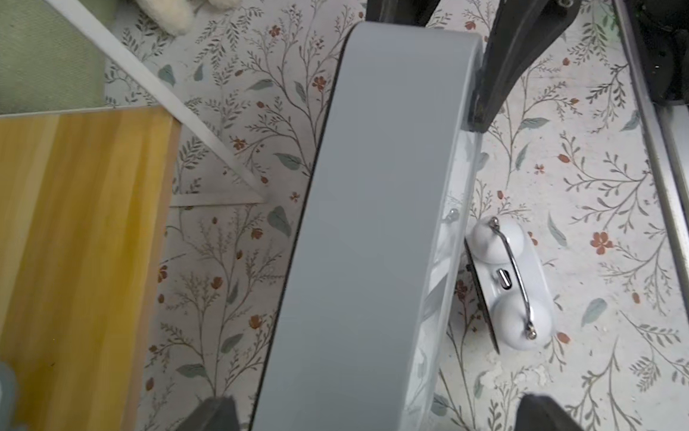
<question>Between the point at [417, 177] and the point at [214, 223], which is at greater depth?
a: the point at [214, 223] b: the point at [417, 177]</question>
<answer>a</answer>
<question>Between the point at [20, 31] and the point at [133, 191], which is at greater depth?
a: the point at [20, 31] b: the point at [133, 191]</question>
<answer>a</answer>
<question>Between the point at [473, 387] and the point at [253, 54], which is at greater depth?
a: the point at [253, 54] b: the point at [473, 387]</question>
<answer>a</answer>
<question>How much distance separates the camera from the point at [315, 411]?
a: 11.1 centimeters b: 1.7 centimeters c: 3.2 centimeters d: 6.0 centimeters</question>
<answer>a</answer>
